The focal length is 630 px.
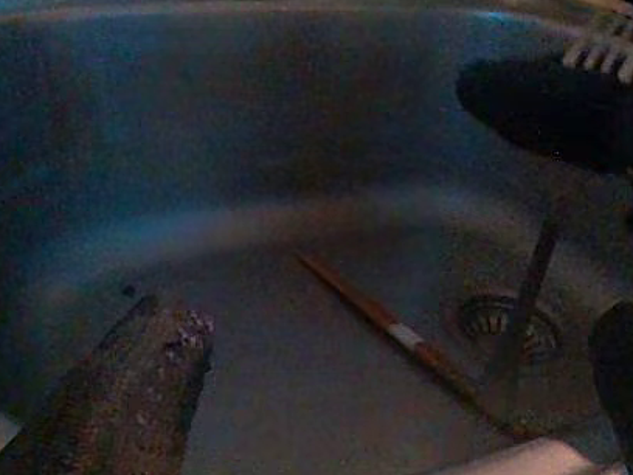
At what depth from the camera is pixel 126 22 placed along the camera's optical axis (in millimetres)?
383

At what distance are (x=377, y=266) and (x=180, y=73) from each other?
20.0 centimetres

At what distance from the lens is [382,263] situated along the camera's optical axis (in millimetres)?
494

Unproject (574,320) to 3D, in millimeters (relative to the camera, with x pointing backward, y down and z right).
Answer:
(-465, 63, 195)

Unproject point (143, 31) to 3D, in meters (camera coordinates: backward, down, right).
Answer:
(-0.389, -0.121, -0.103)

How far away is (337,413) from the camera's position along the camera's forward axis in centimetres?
37.4

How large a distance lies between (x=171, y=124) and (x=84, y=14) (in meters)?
0.083

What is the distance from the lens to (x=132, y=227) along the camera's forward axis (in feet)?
1.441

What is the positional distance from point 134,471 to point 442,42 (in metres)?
0.466

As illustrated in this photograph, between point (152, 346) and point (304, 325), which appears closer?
point (152, 346)

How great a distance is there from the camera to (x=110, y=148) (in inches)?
16.10

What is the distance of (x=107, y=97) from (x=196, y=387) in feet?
1.103

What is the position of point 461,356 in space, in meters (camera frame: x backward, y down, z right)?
(-0.427, 0.083, 0.100)

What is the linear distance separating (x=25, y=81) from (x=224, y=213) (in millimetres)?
165

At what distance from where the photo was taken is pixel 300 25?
43.4cm

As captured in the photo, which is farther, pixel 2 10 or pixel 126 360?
pixel 2 10

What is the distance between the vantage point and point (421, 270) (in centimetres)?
49.4

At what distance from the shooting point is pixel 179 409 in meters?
0.085

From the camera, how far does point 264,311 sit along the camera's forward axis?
43.4 centimetres

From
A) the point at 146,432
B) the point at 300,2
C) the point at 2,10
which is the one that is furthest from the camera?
the point at 300,2

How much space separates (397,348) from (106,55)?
259 mm

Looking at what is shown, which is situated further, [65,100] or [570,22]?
[570,22]

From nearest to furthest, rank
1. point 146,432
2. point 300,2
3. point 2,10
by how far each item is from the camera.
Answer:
point 146,432
point 2,10
point 300,2
